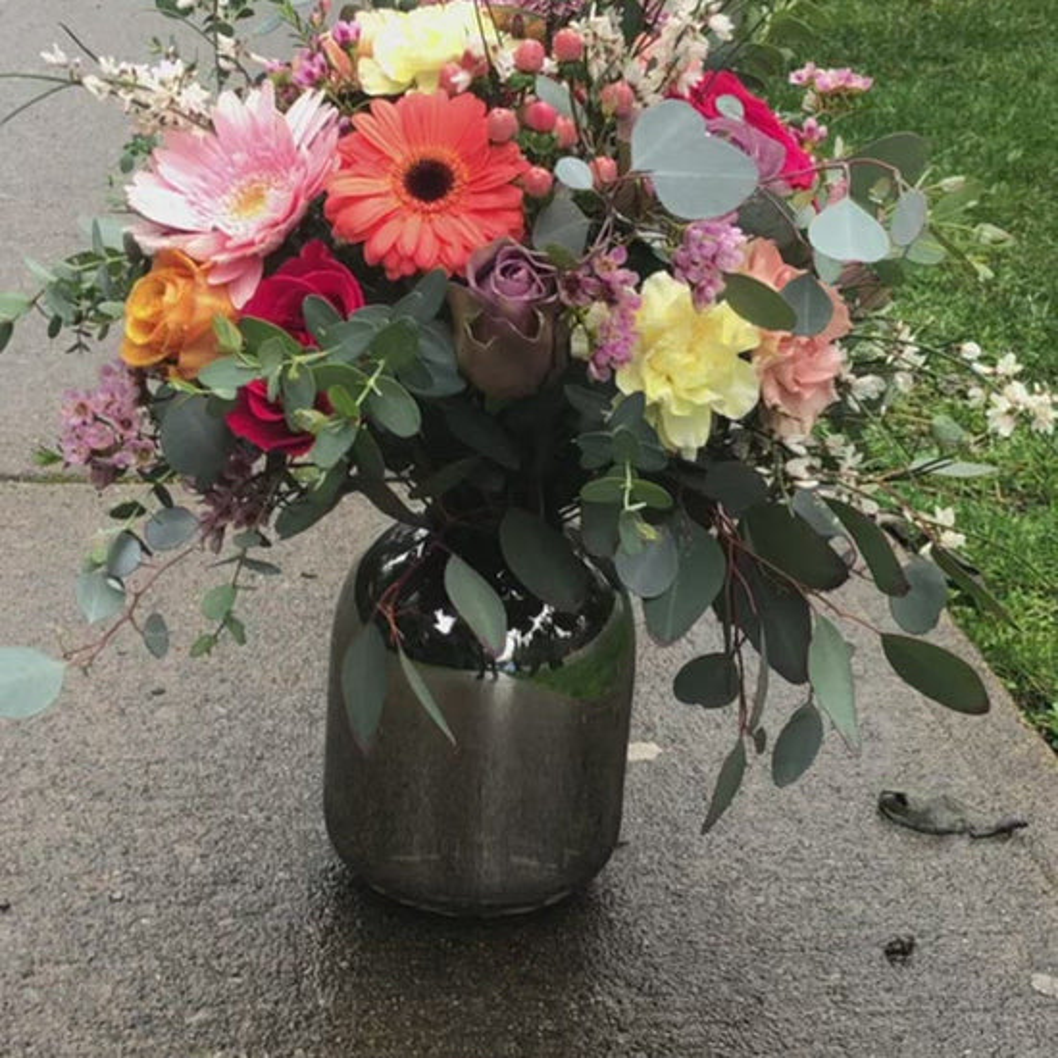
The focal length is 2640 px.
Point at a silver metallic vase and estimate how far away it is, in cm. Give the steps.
Pixel: (503, 747)
Endpoints: (472, 912), (491, 558)
Span in pixels = √((491 - 472)² + (912 - 558)²) = 355 px
True span ≈ 18.0 cm
Depth = focal length · true span / span in pixels = 2640 · 18.0 / 355 = 133.9 cm
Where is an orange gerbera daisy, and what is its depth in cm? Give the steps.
Pixel: (426, 183)
Endpoints: (327, 197), (528, 166)
Span in pixels = √((528 - 327)² + (197 - 166)²) = 203 px
True span ≈ 8.6 cm
Depth = focal length · true span / span in pixels = 2640 · 8.6 / 203 = 111.8 cm
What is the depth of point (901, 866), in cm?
150.3
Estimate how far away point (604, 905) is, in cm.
144.8
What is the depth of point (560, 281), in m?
1.105
